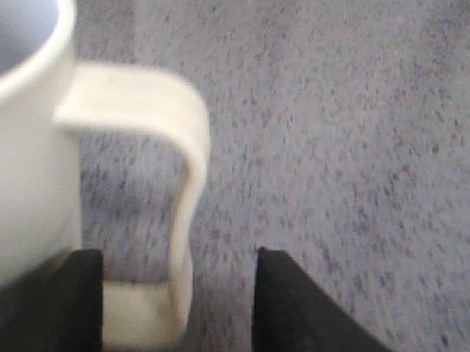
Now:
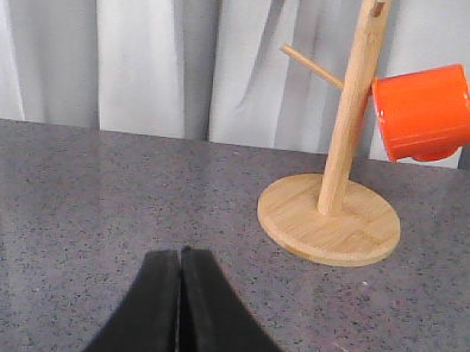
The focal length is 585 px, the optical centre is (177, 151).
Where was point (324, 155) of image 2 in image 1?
out of view
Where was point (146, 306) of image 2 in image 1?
on the gripper
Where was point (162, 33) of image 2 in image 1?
out of view
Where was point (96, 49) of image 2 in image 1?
out of view
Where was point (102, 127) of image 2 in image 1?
out of view
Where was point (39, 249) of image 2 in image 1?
[273, 85]
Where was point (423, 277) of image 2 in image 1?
out of view
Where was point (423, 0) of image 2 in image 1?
out of view
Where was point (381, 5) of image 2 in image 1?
out of view
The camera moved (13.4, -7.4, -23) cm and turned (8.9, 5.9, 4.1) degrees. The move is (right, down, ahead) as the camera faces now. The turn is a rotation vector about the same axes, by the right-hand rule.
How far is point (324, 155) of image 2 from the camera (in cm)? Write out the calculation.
Same point in image 1: out of view, so can't triangulate
Estimated depth ~ 67.2 cm
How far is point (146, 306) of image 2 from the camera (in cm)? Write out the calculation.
Same point in image 1: it moves with the camera, so can't triangulate
Estimated depth ~ 9.3 cm
